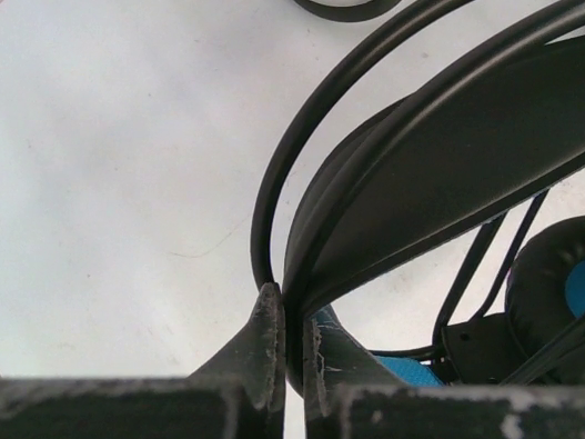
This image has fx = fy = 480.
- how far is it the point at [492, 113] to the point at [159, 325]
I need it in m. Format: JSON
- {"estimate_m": 0.424}
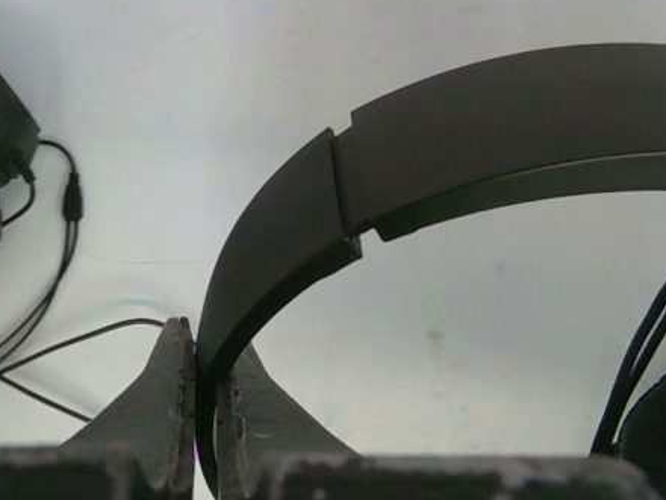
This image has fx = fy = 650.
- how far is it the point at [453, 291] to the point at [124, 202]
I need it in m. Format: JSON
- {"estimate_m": 0.245}
